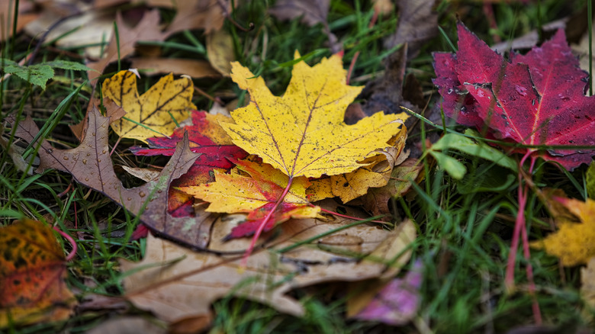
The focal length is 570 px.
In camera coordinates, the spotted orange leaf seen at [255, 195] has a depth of 30.8 cm.
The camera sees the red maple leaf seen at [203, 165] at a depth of 32.7 cm.
